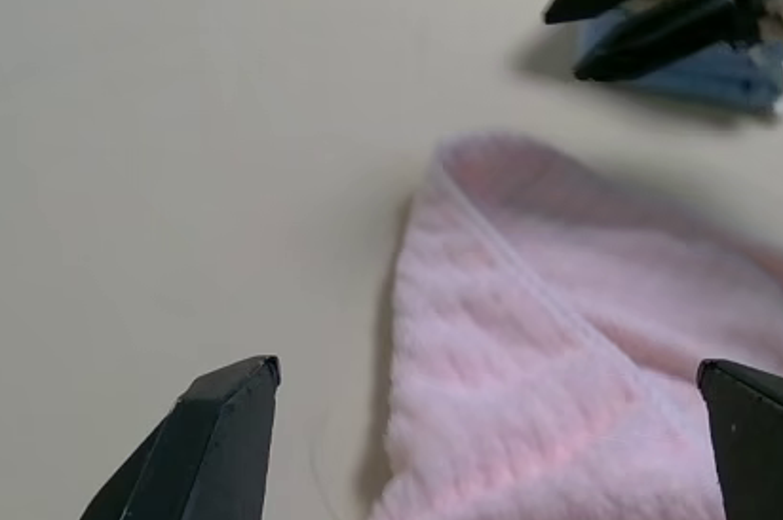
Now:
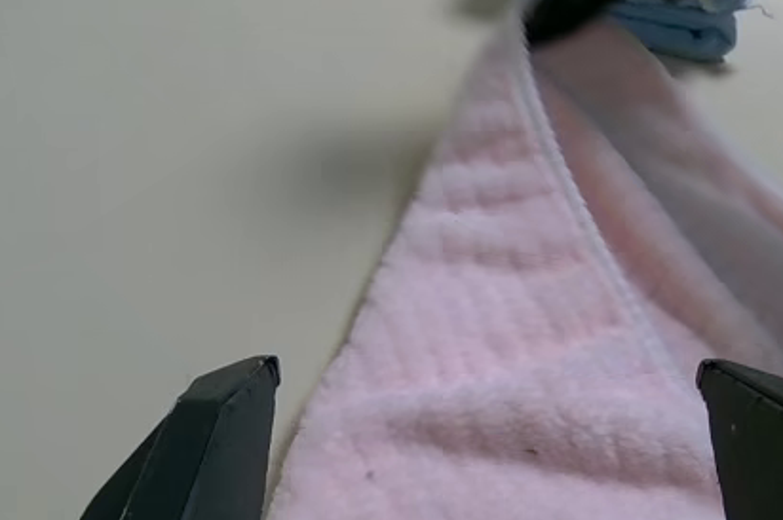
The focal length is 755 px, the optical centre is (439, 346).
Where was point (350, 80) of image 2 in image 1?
[421, 139]
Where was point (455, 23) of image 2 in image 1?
[515, 80]
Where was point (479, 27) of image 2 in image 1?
[541, 85]
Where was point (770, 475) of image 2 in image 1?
on the gripper
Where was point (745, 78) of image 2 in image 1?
out of view
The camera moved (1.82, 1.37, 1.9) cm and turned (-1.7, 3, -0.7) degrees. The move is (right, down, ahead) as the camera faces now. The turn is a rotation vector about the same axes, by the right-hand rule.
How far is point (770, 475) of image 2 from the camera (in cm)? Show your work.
In image 1: it moves with the camera, so can't triangulate
Estimated depth ~ 9.9 cm
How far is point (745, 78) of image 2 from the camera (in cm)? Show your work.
In image 1: out of view, so can't triangulate
Estimated depth ~ 49.2 cm
